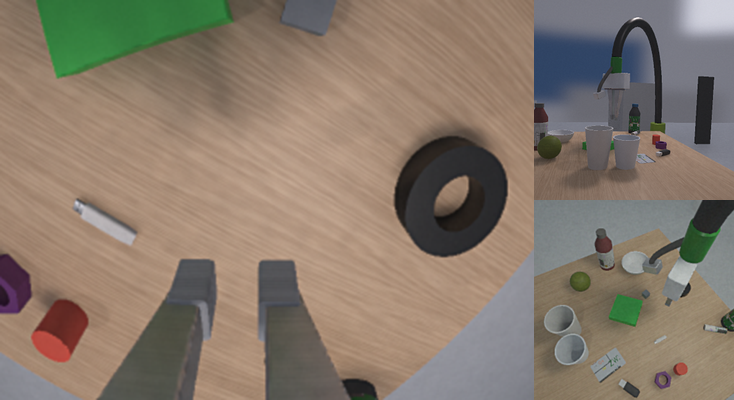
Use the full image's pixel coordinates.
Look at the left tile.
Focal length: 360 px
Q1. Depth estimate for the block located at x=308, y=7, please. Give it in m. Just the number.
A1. 0.133

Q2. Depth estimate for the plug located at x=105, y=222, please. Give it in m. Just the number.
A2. 0.189

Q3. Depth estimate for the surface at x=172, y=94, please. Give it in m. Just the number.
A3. 0.167

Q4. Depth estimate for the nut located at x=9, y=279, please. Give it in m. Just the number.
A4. 0.196

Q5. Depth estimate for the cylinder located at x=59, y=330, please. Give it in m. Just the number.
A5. 0.197

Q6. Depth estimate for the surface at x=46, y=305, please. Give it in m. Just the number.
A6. 0.226

